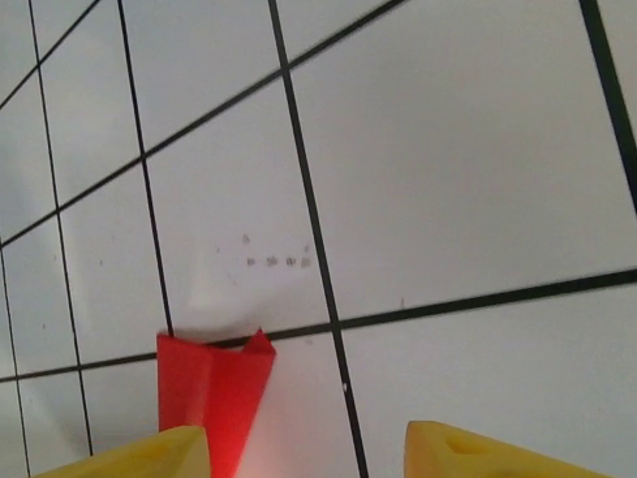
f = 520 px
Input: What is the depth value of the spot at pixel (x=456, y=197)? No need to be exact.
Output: Approximately 16 cm
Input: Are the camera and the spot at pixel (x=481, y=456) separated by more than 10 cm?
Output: No
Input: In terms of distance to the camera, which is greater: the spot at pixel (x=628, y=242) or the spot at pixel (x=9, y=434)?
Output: The spot at pixel (x=9, y=434)
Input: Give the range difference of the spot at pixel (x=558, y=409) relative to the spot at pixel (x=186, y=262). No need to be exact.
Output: Approximately -10 cm
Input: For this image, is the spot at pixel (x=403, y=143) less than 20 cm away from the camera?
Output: Yes
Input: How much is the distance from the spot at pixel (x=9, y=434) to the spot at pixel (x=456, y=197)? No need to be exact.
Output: Approximately 39 cm
